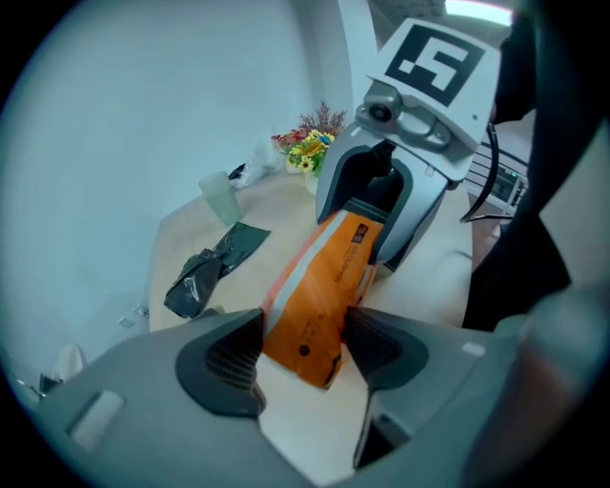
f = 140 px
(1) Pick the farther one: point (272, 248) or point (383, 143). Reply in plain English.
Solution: For point (272, 248) versus point (383, 143), the deeper object is point (272, 248).
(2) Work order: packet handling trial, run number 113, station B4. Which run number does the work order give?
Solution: The work order gives run number 113.
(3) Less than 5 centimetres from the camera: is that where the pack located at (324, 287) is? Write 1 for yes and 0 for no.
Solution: 0
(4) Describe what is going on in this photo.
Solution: Two grippers are holding an orange packet between them above a light-coloured table. On the table are a pale green cup, a crumpled black item and some colourful flowers. A plain pale wall is on the left, and a square black-and-white marker is on top of the far gripper.
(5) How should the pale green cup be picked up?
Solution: Grip it gently around its sides and keep it upright so that it doesn't tip over.
